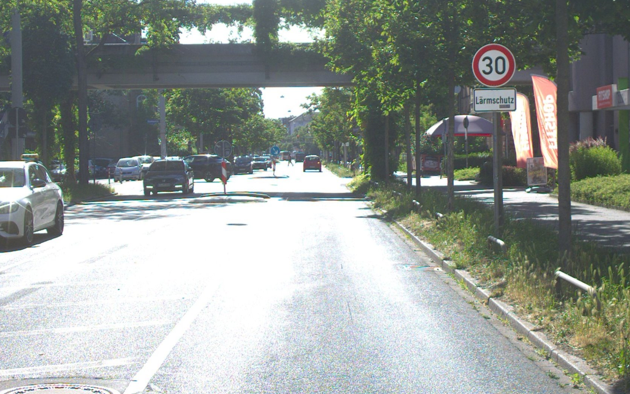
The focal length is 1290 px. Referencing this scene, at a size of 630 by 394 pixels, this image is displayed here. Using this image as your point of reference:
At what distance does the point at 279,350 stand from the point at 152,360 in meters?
1.21

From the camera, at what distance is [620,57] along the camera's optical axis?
47140mm

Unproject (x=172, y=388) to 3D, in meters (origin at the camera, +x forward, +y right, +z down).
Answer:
(8.54, -0.94, 1.26)

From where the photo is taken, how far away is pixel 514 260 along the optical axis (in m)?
15.5

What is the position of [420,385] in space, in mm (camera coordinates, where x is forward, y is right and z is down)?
(9004, 737, 1306)

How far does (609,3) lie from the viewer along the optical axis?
1359cm

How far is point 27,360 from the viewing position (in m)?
9.63

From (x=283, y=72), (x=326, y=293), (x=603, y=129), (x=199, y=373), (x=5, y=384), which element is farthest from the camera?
(x=283, y=72)

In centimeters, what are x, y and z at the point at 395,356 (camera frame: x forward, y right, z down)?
(1032, 65, 127)

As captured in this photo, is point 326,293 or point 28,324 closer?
point 28,324

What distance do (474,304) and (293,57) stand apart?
4137 centimetres

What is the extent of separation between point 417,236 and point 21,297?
12.2m

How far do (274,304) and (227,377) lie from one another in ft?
14.9

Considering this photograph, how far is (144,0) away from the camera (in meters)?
47.6

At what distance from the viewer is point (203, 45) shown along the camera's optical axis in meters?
55.2

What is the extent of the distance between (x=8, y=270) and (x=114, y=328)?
21.0ft

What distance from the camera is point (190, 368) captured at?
941cm

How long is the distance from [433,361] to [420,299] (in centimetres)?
442

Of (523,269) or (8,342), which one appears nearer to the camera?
(8,342)

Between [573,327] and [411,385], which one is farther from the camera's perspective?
[573,327]

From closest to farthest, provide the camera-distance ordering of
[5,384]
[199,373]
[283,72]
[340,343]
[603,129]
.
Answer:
[5,384], [199,373], [340,343], [603,129], [283,72]

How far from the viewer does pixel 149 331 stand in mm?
11277

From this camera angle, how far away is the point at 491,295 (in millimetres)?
14476
